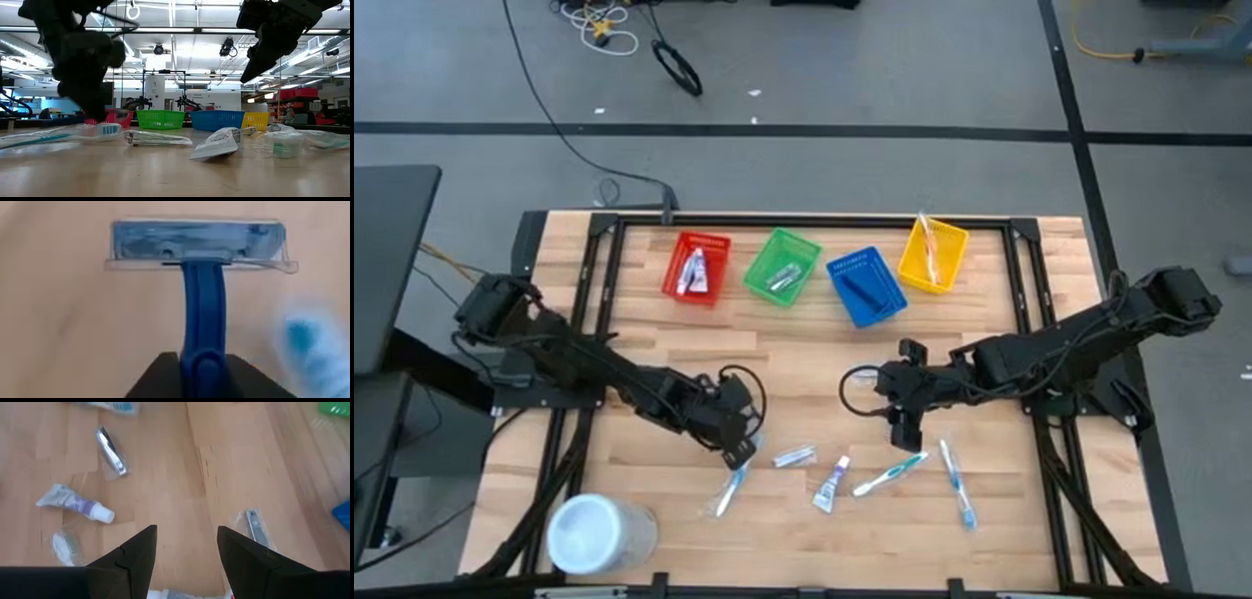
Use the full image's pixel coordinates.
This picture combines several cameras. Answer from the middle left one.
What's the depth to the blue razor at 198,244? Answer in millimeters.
105
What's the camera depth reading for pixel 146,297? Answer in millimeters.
132
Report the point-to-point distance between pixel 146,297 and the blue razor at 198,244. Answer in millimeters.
33
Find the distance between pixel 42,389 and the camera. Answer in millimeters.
122
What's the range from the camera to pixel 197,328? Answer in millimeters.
96
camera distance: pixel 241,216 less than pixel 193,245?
no
